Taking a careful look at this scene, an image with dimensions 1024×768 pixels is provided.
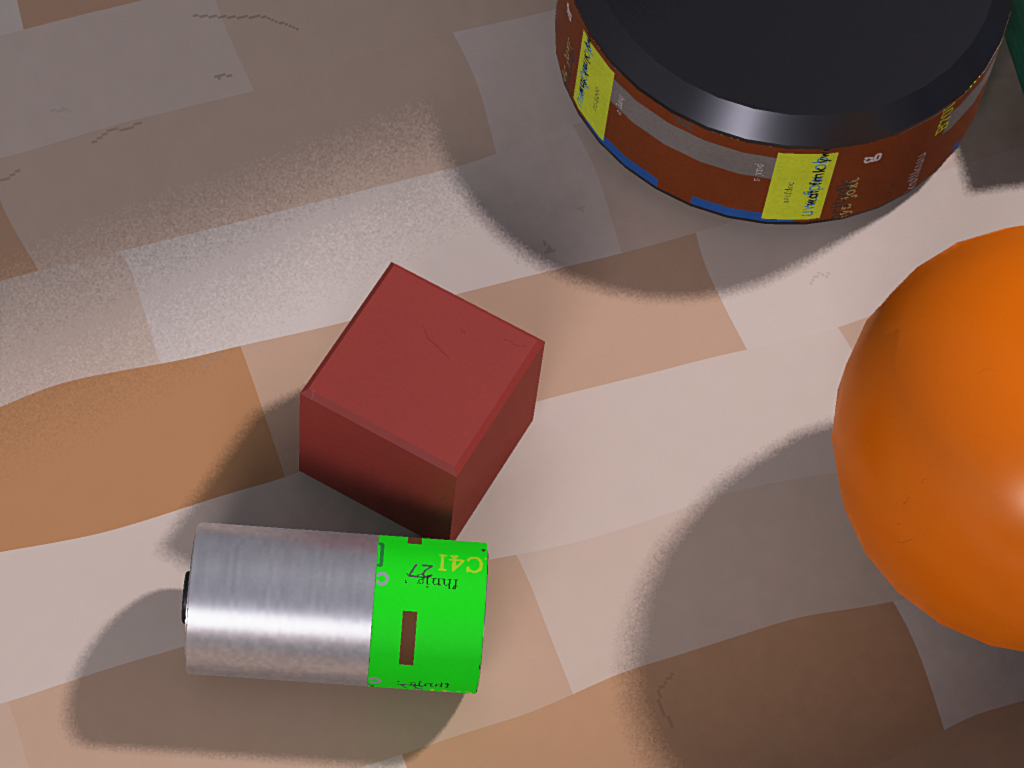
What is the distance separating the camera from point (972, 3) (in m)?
0.56

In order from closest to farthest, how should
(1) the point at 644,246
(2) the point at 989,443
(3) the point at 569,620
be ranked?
(2) the point at 989,443, (3) the point at 569,620, (1) the point at 644,246

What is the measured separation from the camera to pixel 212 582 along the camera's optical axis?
50.4cm

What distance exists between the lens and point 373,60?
1.931 feet

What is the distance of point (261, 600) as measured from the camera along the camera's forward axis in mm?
504

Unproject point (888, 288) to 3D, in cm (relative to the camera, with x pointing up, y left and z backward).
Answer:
(1.8, -7.1, -57.1)

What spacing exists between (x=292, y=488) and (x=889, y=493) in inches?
4.36

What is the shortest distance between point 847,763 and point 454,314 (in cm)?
10.4

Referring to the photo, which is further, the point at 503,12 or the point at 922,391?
the point at 503,12

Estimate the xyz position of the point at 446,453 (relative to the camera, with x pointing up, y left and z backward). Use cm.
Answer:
(-1.2, 1.1, -51.3)

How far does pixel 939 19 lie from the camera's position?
55.9 cm

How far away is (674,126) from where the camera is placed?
0.55m

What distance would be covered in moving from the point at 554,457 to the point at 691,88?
7.2 centimetres

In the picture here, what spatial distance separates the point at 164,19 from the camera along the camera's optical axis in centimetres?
59.0

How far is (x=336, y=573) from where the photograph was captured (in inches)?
19.92

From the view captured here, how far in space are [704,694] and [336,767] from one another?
0.216 feet

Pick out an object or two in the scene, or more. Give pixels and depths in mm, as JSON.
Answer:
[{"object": "battery", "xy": [335, 608], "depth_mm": 504}]

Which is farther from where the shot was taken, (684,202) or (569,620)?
(684,202)
